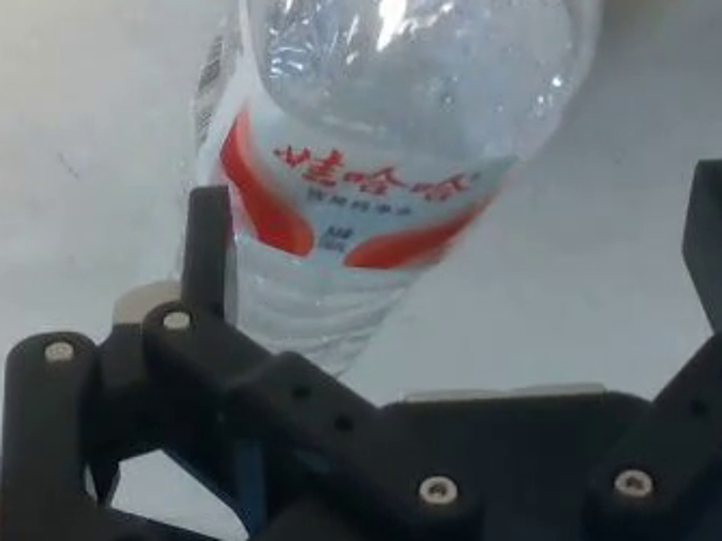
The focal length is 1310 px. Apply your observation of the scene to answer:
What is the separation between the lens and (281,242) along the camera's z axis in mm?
268

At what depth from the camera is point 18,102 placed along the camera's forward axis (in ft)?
1.12

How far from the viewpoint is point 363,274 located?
278 millimetres

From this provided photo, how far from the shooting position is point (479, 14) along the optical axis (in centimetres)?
21.6

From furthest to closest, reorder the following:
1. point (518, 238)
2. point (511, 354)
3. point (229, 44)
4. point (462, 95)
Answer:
point (511, 354), point (518, 238), point (229, 44), point (462, 95)

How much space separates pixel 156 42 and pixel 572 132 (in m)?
0.11

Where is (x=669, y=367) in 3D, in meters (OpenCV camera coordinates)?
(0.108, 0.034, 0.463)

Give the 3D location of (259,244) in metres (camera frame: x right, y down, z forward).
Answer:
(-0.021, -0.005, 0.270)

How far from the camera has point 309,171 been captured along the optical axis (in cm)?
24.2

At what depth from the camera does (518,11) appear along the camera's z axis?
0.709 ft

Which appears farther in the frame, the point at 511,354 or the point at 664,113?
the point at 511,354

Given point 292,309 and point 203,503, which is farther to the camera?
point 203,503

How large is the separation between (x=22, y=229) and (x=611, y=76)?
18.9 centimetres

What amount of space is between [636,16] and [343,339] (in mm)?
99

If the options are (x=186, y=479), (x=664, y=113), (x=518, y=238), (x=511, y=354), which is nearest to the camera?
(x=664, y=113)

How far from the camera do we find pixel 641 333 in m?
0.44

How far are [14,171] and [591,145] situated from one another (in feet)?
0.53

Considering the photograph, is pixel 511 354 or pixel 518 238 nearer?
pixel 518 238

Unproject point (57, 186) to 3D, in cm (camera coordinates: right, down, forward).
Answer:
(-8.8, -2.4, 38.0)

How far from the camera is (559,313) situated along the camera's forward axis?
0.43 m

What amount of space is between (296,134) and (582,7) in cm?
5.3

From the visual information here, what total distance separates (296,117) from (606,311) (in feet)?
0.72

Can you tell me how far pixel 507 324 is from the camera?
442 millimetres
